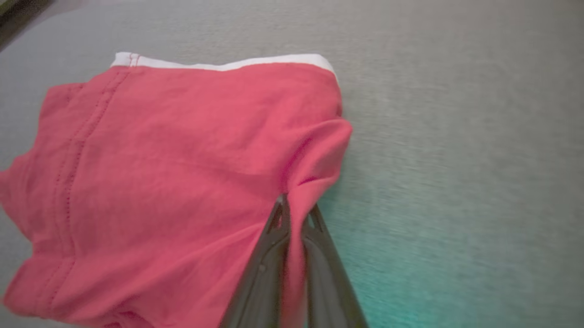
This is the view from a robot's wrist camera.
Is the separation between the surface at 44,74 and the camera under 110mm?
nope
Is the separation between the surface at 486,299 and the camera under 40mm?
nope
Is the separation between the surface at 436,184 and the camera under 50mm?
nope
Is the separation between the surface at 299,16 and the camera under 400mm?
yep
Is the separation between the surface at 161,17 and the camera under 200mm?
nope
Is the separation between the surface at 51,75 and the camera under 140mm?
nope
